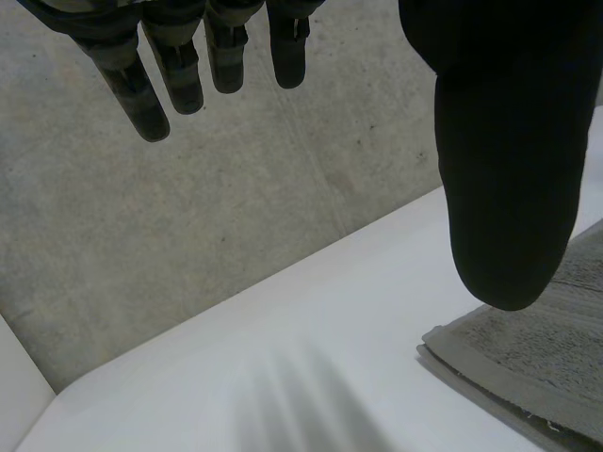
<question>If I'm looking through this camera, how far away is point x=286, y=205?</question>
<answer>Approximately 26.9 inches.</answer>
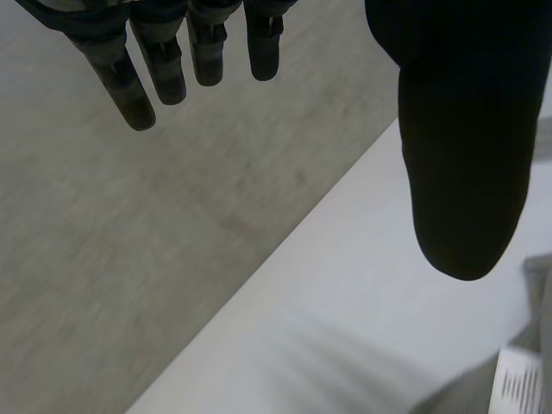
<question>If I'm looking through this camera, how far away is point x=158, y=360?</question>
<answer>Approximately 23.8 inches.</answer>
